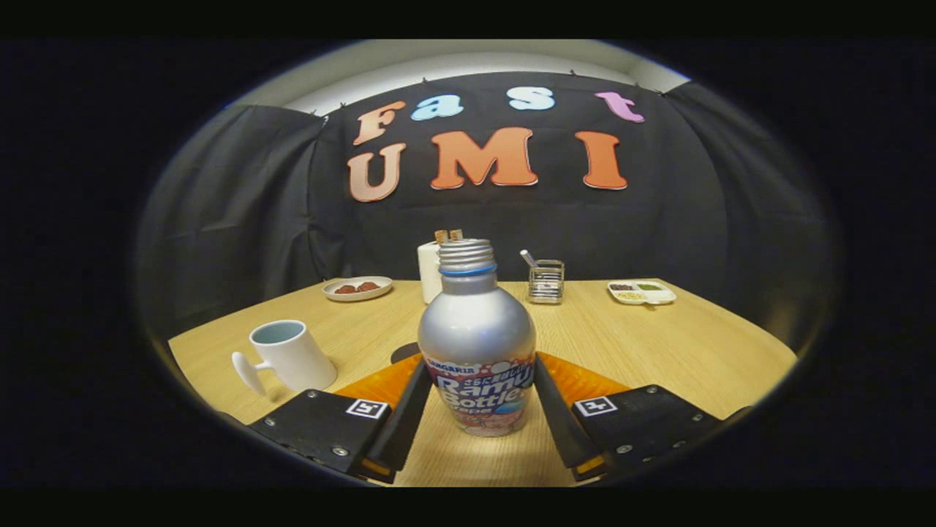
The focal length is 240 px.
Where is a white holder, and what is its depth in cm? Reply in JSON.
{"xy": [429, 272], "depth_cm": 49.8}
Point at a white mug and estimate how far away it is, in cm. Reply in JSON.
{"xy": [289, 356], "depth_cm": 15.0}
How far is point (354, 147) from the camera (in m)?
0.733
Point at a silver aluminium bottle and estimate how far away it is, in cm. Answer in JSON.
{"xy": [477, 344], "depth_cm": 10.1}
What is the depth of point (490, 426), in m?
0.127
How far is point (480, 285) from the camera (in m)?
0.111
